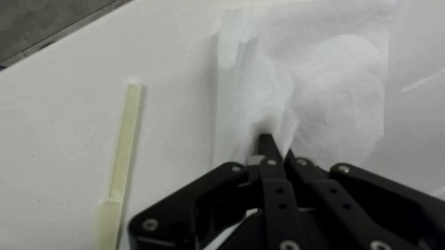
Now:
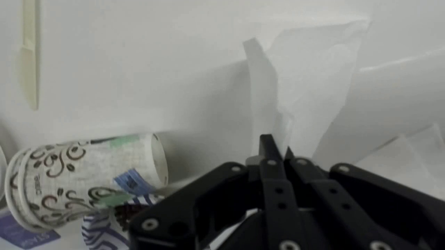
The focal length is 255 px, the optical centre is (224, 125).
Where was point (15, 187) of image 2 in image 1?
out of view
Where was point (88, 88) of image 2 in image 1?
hidden
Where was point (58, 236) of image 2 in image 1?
out of view
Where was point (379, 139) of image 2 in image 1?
out of view
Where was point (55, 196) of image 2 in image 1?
out of view
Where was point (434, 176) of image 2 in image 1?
out of view
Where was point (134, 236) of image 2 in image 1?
on the gripper
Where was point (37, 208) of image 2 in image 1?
out of view
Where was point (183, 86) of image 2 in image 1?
hidden
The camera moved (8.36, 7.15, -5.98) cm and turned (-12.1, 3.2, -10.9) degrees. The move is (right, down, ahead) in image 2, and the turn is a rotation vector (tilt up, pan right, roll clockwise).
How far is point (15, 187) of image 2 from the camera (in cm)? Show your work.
Same point in image 1: out of view, so can't triangulate
Depth ≈ 22.2 cm
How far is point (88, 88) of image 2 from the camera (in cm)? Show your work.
Same point in image 1: hidden, so can't triangulate
Depth ≈ 25.6 cm
